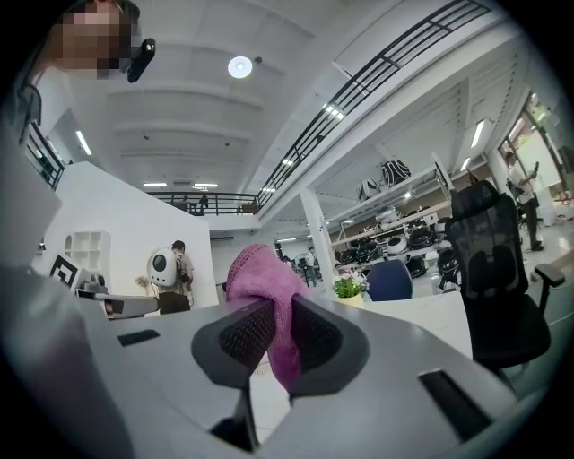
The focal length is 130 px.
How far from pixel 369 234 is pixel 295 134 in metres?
5.598

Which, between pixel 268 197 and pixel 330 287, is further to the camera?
pixel 268 197

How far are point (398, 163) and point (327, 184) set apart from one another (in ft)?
6.247

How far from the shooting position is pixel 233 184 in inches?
307.43

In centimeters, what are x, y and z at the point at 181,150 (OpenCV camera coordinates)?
(-446.8, -335.3, 453.6)

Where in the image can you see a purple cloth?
(263,286)

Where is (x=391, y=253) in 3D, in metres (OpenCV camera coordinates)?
(1.409, 0.341, 1.510)

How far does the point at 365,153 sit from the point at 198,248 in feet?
11.922

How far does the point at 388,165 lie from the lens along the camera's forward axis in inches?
57.14

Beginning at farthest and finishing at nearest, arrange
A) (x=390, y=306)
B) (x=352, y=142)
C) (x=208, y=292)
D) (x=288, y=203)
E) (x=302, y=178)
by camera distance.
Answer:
1. (x=288, y=203)
2. (x=302, y=178)
3. (x=208, y=292)
4. (x=352, y=142)
5. (x=390, y=306)

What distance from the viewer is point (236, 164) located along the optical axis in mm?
6428

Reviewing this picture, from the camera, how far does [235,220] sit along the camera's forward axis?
435.4cm

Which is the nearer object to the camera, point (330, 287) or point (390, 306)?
point (390, 306)

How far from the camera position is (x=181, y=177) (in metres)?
5.942

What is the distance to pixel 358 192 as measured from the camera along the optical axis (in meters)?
1.948

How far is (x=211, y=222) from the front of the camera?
3.926m

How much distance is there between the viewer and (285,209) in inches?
144.83

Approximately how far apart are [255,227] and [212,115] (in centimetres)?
443.9
